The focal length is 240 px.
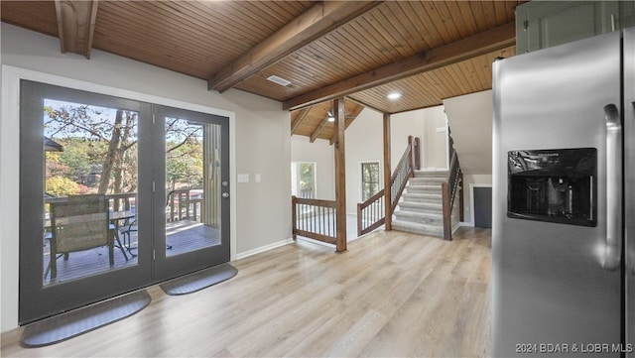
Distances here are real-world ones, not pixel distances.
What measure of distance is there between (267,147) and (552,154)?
3419mm

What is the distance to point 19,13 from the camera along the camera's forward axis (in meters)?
1.88

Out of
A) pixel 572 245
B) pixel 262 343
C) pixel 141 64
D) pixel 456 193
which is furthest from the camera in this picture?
pixel 456 193

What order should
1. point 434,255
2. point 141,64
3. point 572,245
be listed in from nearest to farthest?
1. point 572,245
2. point 141,64
3. point 434,255

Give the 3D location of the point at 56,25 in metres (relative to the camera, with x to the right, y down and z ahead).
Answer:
(-2.20, -1.29, 2.05)

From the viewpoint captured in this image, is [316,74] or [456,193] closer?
[316,74]

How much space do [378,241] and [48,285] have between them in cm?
419

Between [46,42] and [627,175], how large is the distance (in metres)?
4.06

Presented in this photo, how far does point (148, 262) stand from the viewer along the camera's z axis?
2.70 meters

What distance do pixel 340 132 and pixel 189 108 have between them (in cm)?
220

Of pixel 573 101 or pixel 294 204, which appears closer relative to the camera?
pixel 573 101

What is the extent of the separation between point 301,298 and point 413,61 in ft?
8.92

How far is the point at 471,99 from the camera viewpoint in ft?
13.0

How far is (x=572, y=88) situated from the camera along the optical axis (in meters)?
1.15

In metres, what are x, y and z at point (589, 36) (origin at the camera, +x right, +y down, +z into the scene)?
(1.52, -0.79, 1.35)

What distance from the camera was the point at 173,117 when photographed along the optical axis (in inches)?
115

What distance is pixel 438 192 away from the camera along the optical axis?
18.1 feet

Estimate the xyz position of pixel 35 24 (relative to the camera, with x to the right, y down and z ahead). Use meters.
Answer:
(-2.34, -1.28, 2.02)

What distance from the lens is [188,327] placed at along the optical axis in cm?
200

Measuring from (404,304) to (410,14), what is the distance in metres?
2.53

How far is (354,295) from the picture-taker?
8.21ft

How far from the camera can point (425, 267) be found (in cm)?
321

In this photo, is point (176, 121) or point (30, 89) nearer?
point (30, 89)
